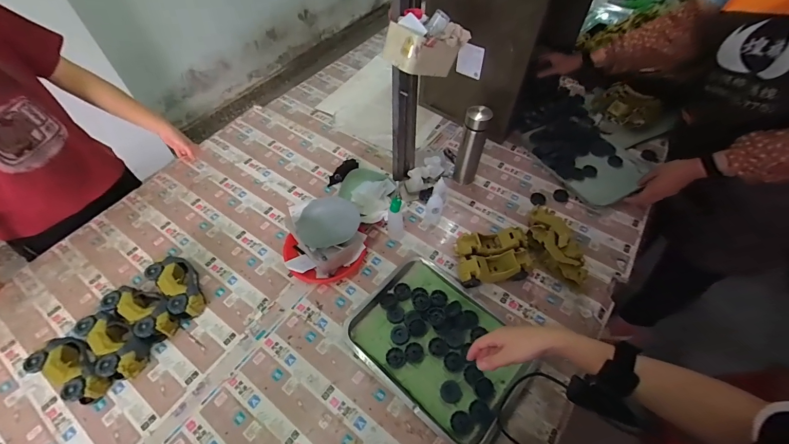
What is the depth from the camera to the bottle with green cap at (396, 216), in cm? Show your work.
Edge pixels: (394, 197), (396, 240)
True span parallel to the image plane ≈ 10.4 cm
Span in pixels = √((396 − 394)² + (240 − 197)²) = 43 px
Focal length ≈ 340 px
Distance = focal length × true span ÷ span in pixels = 340 × 10.4 ÷ 43 = 82.2 cm
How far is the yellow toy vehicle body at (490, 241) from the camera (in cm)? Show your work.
Edge pixels: (454, 247), (526, 238)
True span parallel to the image plane ≈ 17.5 cm
Span in pixels = √((526 − 454)² + (247 − 238)²) = 73 px
Distance = focal length × true span ÷ span in pixels = 340 × 17.5 ÷ 73 = 81.5 cm
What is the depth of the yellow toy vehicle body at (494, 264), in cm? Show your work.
Edge pixels: (457, 273), (531, 261)
True span parallel to the image plane ≈ 17.3 cm
Span in pixels = √((531 − 457)² + (273 − 261)²) = 75 px
Distance = focal length × true span ÷ span in pixels = 340 × 17.3 ÷ 75 = 78.4 cm
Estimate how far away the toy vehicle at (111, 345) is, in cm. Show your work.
Edge pixels: (80, 319), (138, 373)
True span parallel to the image plane ≈ 16.5 cm
Span in pixels = √((138 − 80)² + (373 − 319)²) = 79 px
Distance = focal length × true span ÷ span in pixels = 340 × 16.5 ÷ 79 = 71.0 cm
